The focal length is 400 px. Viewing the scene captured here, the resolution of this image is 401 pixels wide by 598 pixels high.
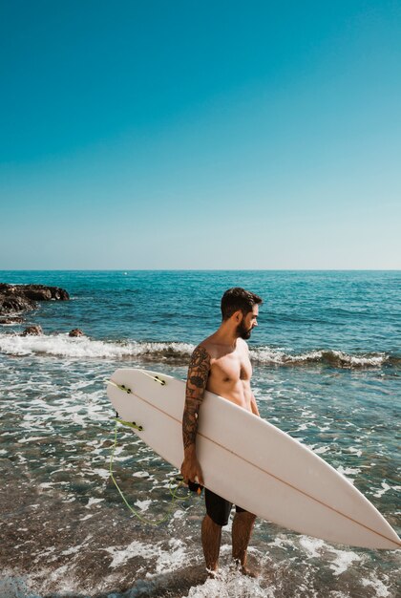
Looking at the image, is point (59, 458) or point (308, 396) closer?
point (59, 458)

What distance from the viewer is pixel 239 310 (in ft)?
10.2

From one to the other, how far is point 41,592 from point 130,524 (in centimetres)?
116

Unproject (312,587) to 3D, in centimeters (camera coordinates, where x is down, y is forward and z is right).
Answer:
(253, 354, 98)

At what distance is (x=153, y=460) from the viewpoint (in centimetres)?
596

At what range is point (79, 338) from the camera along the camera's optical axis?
630 inches

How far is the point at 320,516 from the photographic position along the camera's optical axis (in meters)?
3.24

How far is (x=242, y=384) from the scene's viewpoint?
346cm

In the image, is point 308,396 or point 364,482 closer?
point 364,482

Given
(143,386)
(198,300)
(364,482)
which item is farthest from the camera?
(198,300)

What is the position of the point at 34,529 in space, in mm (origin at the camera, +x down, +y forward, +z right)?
(2359, 4121, -1695)

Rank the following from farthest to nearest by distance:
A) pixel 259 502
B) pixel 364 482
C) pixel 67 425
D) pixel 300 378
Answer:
pixel 300 378 > pixel 67 425 > pixel 364 482 > pixel 259 502

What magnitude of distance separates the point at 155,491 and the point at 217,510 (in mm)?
2144

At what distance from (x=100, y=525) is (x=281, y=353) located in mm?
10568

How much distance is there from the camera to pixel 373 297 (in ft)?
133

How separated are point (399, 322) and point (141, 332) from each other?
48.3 ft

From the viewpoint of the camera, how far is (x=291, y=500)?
10.8 ft

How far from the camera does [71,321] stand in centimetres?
2156

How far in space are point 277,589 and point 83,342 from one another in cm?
1268

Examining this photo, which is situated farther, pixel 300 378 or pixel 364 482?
pixel 300 378

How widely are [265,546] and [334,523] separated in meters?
1.19

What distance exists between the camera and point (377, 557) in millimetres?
3971

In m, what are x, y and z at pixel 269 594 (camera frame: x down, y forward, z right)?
(2.49, 3.39, 0.58)
